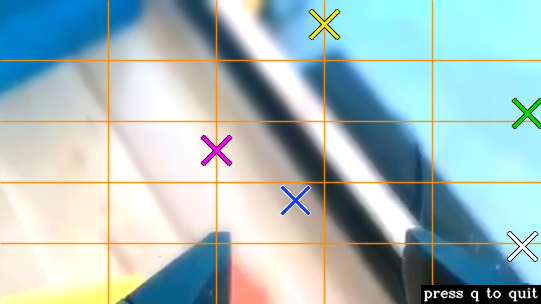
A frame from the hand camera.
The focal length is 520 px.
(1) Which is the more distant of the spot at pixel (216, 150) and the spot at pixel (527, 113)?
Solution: spot at pixel (527, 113)
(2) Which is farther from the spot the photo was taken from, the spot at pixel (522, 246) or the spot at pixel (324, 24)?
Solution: spot at pixel (324, 24)
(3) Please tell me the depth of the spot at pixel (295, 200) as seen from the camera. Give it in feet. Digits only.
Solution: 1.2
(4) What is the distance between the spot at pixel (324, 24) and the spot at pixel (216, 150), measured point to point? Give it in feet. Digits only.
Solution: 3.9
